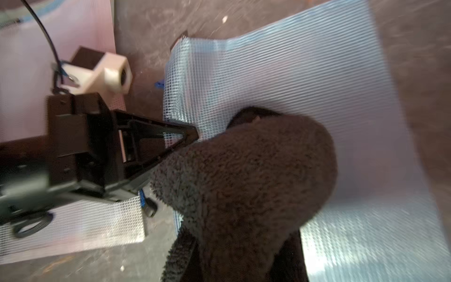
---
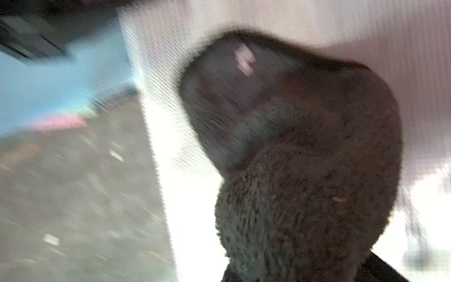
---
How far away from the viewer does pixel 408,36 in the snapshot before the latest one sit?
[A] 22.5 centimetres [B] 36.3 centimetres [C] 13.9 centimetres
C

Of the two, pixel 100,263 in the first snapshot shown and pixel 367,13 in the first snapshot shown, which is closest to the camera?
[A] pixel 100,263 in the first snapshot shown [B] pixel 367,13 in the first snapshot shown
B

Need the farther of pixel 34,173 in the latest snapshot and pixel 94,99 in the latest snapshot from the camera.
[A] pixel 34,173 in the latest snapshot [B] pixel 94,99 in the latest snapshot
A

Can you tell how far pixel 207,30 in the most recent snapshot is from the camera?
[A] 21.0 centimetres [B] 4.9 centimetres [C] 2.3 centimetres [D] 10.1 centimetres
A

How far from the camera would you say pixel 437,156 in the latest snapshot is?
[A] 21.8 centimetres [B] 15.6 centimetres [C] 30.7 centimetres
B

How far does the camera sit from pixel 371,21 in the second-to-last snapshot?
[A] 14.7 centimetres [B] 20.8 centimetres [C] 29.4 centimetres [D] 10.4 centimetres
A

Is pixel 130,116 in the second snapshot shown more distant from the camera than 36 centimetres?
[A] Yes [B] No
B

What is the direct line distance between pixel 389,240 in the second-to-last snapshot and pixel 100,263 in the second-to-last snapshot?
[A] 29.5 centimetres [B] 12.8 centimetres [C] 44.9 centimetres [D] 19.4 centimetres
A

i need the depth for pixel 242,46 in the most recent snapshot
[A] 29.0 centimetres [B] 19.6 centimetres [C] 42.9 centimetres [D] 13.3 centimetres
B

